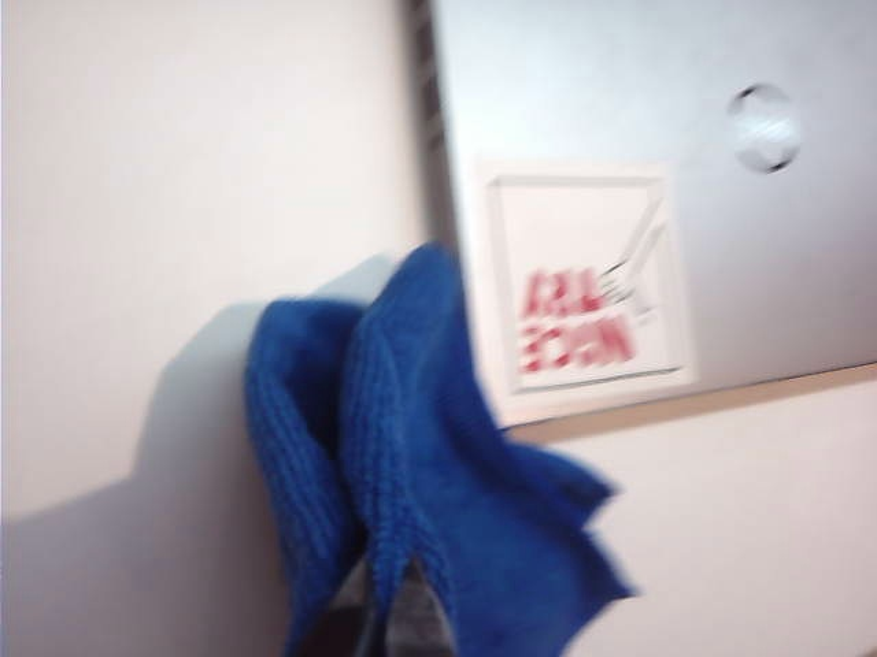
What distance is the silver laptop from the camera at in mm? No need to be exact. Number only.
290

